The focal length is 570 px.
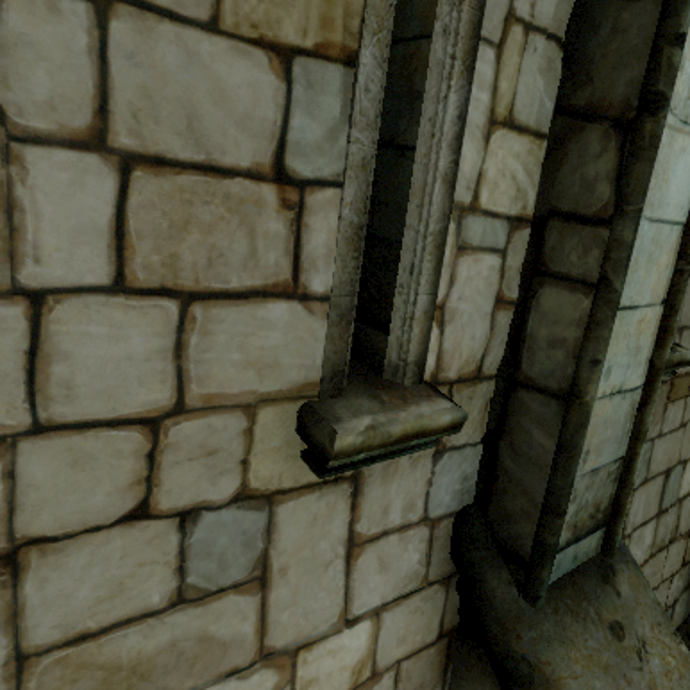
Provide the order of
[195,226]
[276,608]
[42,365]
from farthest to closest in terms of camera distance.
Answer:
[276,608] → [195,226] → [42,365]

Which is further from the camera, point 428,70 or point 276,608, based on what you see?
point 276,608

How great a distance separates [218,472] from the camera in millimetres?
1400

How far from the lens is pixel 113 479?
4.08 feet

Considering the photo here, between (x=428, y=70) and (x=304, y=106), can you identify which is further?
(x=428, y=70)

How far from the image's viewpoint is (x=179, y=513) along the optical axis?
4.48 ft

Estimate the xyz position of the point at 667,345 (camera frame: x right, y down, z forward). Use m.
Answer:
(1.22, 0.00, 2.06)

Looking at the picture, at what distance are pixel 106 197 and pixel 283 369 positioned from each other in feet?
1.81

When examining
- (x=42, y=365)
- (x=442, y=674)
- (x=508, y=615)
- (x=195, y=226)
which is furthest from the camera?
(x=442, y=674)

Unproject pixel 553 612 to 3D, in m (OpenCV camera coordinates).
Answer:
(0.76, 0.96, 2.02)

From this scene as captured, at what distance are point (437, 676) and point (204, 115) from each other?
2.16 metres

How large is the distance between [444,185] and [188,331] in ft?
2.62

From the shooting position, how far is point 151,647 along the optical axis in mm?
1419

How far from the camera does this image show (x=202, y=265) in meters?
1.22

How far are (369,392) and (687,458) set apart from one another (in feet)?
9.62

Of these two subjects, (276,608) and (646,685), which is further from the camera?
(646,685)

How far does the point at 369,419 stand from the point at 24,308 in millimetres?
805

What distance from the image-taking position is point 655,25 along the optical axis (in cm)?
150

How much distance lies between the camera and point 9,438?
3.60 feet

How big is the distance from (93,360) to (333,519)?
0.86 meters

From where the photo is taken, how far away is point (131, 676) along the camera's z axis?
4.60ft

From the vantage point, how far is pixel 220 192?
1196 mm

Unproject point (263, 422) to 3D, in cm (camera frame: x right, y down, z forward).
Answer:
(-19, 19, 144)
